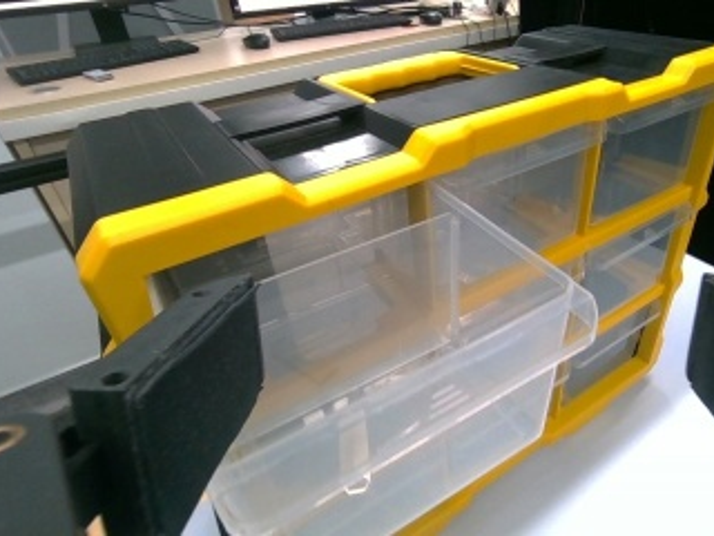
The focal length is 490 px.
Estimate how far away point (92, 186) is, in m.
0.181
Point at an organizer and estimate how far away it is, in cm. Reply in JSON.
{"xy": [402, 188], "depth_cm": 21.8}
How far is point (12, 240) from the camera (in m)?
1.084
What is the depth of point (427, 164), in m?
0.204
